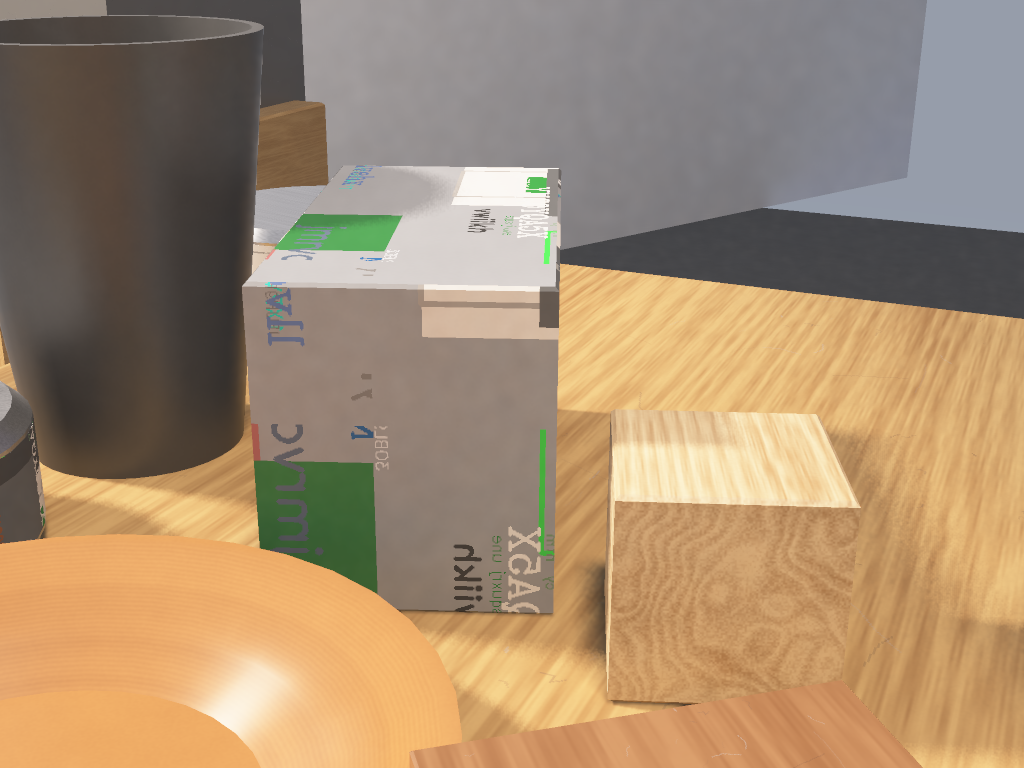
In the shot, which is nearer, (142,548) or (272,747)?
(272,747)

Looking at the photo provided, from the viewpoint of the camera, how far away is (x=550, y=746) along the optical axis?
0.165 m

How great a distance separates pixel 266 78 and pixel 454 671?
182.2 centimetres

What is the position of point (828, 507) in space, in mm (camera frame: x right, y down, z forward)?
(57, 22, 234)

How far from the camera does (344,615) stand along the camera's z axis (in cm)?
24.5

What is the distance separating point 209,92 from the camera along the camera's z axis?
0.316 m

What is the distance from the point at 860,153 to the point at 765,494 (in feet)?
17.042

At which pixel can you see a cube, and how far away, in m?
[725,555], 0.238 m

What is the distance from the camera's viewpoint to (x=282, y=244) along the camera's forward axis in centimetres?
28.6

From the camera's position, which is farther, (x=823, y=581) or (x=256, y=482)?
(x=256, y=482)

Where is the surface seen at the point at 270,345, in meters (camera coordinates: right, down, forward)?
(-0.049, -0.008, 0.262)

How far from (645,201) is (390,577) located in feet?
13.970

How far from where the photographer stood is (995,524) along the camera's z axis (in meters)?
0.324

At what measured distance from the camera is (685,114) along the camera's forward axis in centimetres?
446.6

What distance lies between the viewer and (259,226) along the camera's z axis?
1.527 ft

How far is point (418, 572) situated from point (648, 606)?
0.190ft

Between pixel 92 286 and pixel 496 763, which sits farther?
pixel 92 286

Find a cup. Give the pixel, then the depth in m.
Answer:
(128,234), 0.318 m

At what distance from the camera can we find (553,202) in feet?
1.075
